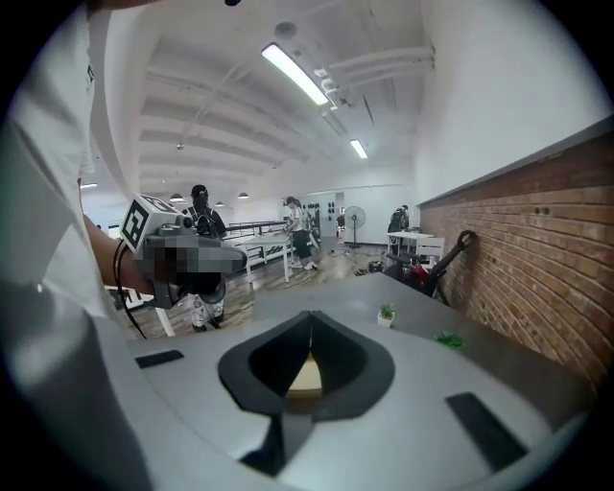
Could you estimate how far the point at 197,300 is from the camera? 1.24 meters
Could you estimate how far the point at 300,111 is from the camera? 2.50 meters
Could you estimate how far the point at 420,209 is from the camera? 3.80 meters
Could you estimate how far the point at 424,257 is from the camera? 1.74 meters
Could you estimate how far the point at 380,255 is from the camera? 3.85 meters
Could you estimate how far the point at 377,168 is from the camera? 4.40 meters
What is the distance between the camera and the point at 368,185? 4.66 meters
